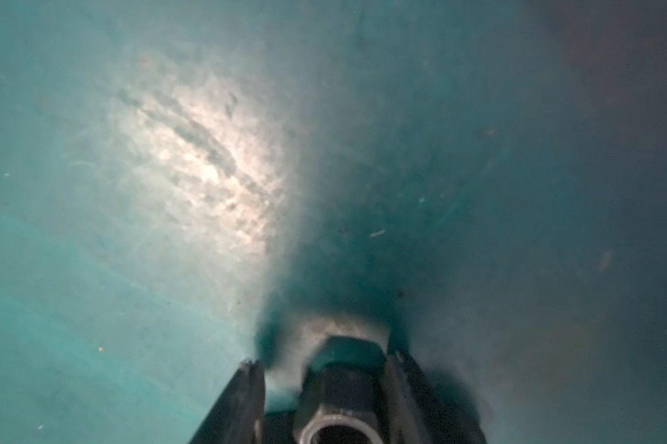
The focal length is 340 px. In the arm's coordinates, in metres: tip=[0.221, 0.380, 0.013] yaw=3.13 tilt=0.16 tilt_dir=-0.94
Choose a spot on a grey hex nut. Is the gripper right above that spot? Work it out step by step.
Grey hex nut: at (337, 425)
Where the gripper would land: (316, 394)
Error right in the image ~ 0.006 m
Error up in the image ~ 0.001 m
Image right, in the arm's axes = (cos(yaw), sin(yaw)) = (cos(3.13), sin(3.13)) = (-1.000, 0.012)
Image up, in the arm's axes = (-sin(yaw), cos(yaw)) = (-0.012, -1.000)
Move = error right * image right + error up * image up = 0.006 * (-1.000, 0.012) + 0.001 * (-0.012, -1.000) = (-0.006, -0.001) m
New position = tip + move = (0.221, 0.380) + (-0.006, -0.001) = (0.215, 0.379) m
Length of the move = sqrt((-0.006)**2 + (-0.001)**2) = 0.006 m
Lined up (within 0.02 m)? 0.006 < 0.02, so yes
